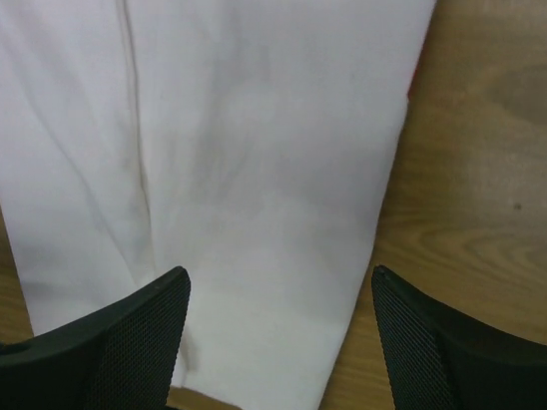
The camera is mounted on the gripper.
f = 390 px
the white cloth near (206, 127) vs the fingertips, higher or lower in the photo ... higher
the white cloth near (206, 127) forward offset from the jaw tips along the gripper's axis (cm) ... 8.1
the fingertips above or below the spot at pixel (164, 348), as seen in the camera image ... above
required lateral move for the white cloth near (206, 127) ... left
